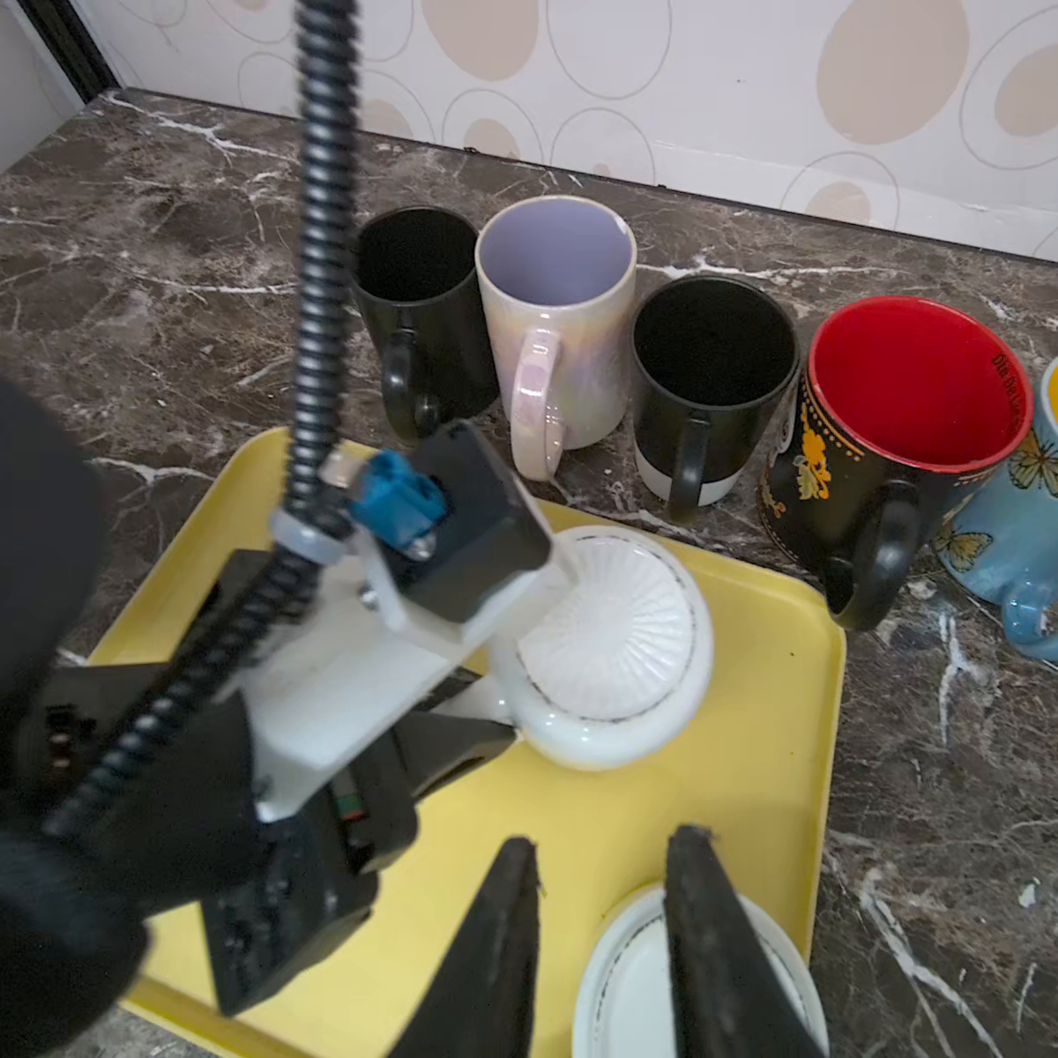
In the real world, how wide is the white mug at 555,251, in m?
About 0.076m.
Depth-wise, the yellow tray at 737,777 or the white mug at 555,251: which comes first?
The yellow tray.
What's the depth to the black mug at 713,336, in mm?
About 347mm.
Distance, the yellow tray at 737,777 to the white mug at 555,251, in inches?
About 11.4in.
